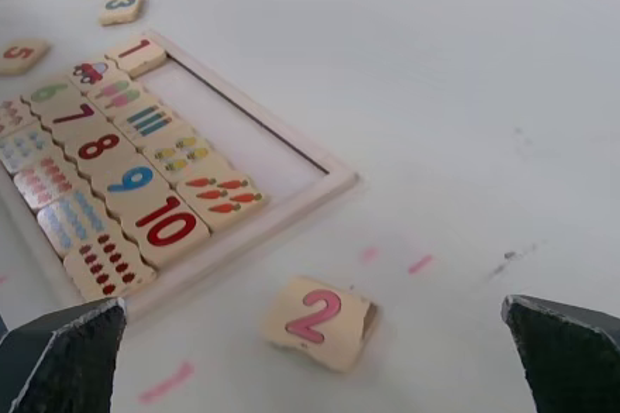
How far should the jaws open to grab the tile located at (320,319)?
3.5 cm
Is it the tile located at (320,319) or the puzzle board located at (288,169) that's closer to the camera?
the tile
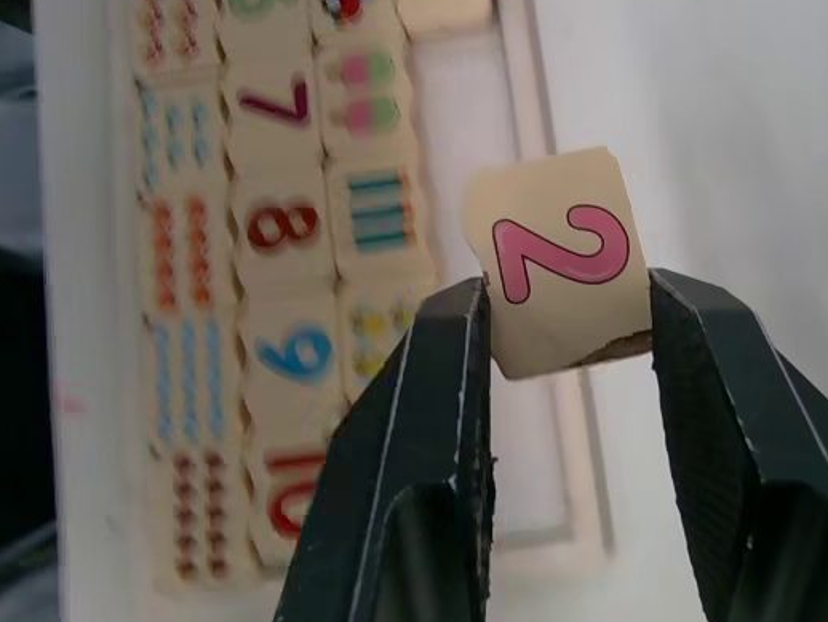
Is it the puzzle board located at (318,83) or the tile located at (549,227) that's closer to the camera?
the tile
